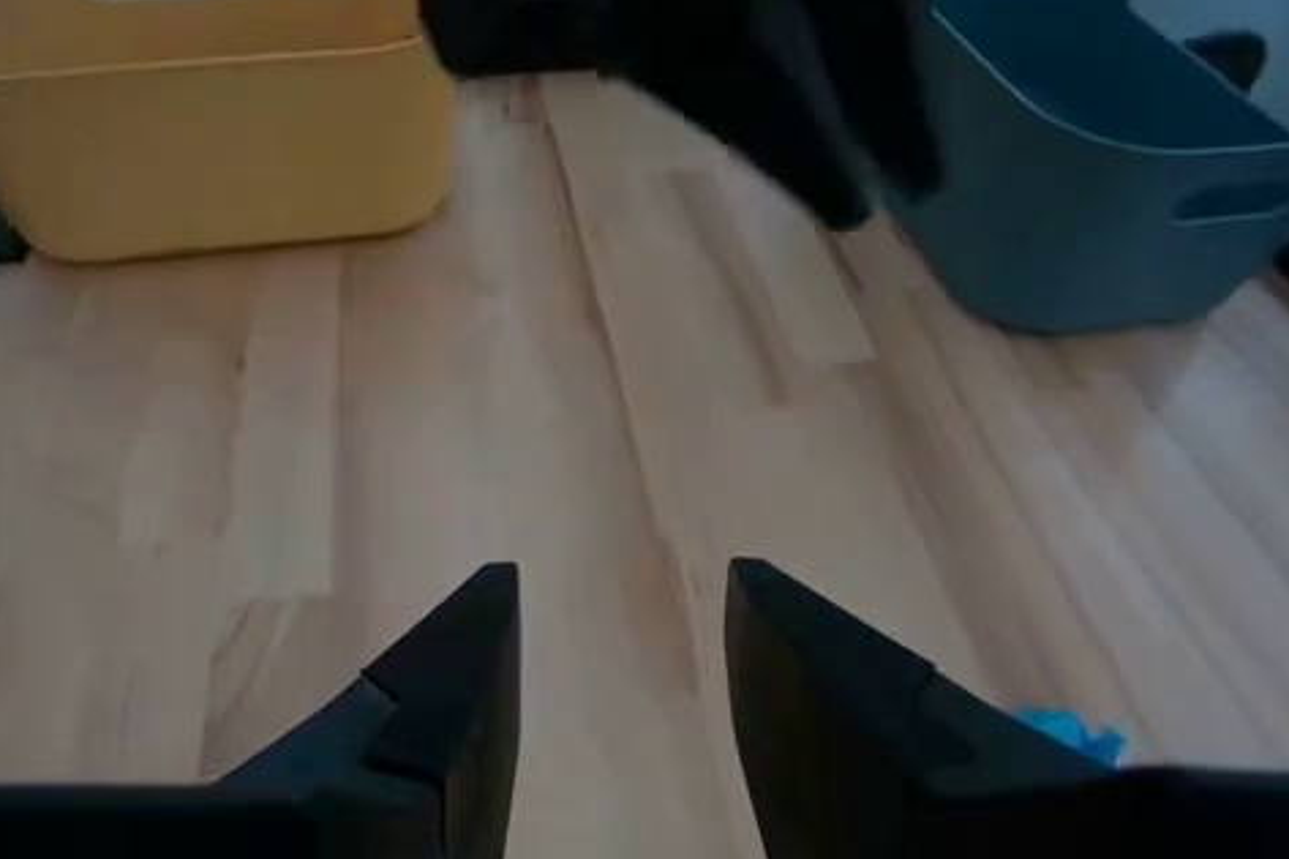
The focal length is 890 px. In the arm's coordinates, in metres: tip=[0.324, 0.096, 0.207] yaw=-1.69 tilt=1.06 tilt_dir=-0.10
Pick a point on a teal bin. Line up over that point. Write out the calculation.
Teal bin: pixel (1129, 194)
Going straight down, the gripper lands: below the picture
Gap right in the picture: about 0.247 m
Gap up in the picture: about 0.269 m
Picture right, in the arm's axes = (cos(yaw), sin(yaw)) = (cos(-1.69), sin(-1.69)) = (-0.119, -0.993)
Picture up, in the arm's axes = (-sin(yaw), cos(yaw)) = (0.993, -0.119)
Move = gap right * picture right + gap up * picture up = 0.247 * (-0.119, -0.993) + 0.269 * (0.993, -0.119) = (0.238, -0.277) m
Goal = tip + move = (0.324, 0.096) + (0.238, -0.277) = (0.562, -0.181) m
Length of the move = sqrt(0.238^2 + (-0.277)^2) = 0.365 m
Lined up before moving (within 0.02 m)? 0.365 >= 0.02, so no
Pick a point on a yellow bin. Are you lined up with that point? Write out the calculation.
Yellow bin: pixel (222, 121)
Going straight down, the gripper lands: below the picture
Gap right in the picture: about -0.159 m
Gap up in the picture: about 0.335 m
Picture right, in the arm's axes = (cos(yaw), sin(yaw)) = (cos(-1.69), sin(-1.69)) = (-0.119, -0.993)
Picture up, in the arm's axes = (-sin(yaw), cos(yaw)) = (0.993, -0.119)
Move = gap right * picture right + gap up * picture up = -0.159 * (-0.119, -0.993) + 0.335 * (0.993, -0.119) = (0.352, 0.118) m
Goal = tip + move = (0.324, 0.096) + (0.352, 0.118) = (0.676, 0.214) m
Length of the move = sqrt(0.352^2 + 0.118^2) = 0.371 m
Lined up (within 0.02 m)? 0.371 >= 0.02, so no
